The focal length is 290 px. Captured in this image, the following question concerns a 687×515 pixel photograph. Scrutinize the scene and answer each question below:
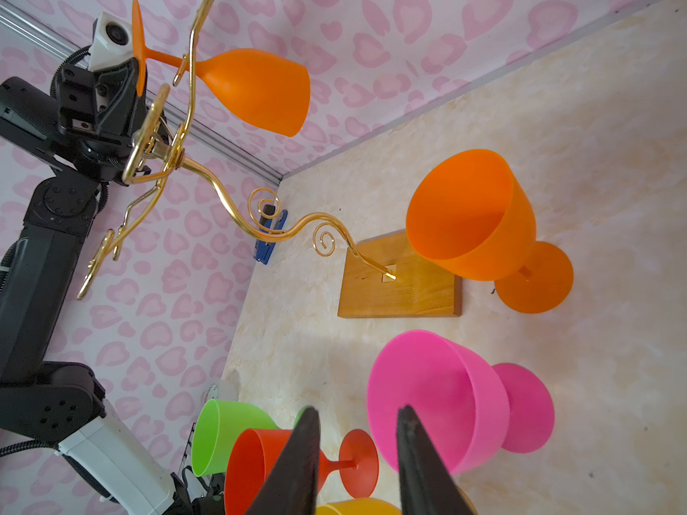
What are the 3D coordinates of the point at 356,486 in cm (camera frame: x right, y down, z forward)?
(1.7, 28.3, 37.8)

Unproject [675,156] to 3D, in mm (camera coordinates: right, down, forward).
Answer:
(298, -86, 246)

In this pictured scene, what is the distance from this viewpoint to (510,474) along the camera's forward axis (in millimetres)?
263

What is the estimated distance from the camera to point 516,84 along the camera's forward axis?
1.289 ft

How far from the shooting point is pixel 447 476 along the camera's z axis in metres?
0.065

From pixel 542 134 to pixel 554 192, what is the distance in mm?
79

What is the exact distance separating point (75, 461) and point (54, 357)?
38.1 cm

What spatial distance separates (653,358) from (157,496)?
657 millimetres

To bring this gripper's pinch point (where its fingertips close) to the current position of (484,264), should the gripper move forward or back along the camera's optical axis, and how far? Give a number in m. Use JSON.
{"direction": "forward", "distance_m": 0.105}

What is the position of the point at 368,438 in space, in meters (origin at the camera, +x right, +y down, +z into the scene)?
(0.034, 0.231, 0.390)

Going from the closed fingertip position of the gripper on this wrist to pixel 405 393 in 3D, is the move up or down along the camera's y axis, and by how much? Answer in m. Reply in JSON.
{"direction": "down", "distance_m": 0.051}

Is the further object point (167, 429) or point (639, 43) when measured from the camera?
point (167, 429)

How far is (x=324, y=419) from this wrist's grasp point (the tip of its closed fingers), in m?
0.415

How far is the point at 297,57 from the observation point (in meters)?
0.537

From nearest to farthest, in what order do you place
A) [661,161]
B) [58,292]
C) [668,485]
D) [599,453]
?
[668,485]
[599,453]
[661,161]
[58,292]

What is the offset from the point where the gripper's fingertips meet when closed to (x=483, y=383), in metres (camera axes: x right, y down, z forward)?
(0.081, 0.020, 0.075)

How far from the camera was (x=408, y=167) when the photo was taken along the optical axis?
0.503 metres

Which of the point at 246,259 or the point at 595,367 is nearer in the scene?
the point at 595,367

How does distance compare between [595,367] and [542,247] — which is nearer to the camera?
[595,367]

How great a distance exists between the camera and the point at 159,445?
0.778 metres

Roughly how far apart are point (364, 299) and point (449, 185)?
0.248 metres

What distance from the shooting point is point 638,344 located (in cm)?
22.7

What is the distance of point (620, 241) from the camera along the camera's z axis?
256 millimetres

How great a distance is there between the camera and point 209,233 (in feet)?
2.844

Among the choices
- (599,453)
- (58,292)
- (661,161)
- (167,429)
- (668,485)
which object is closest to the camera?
(668,485)

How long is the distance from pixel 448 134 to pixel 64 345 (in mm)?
902

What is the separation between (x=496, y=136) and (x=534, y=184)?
9.6 centimetres
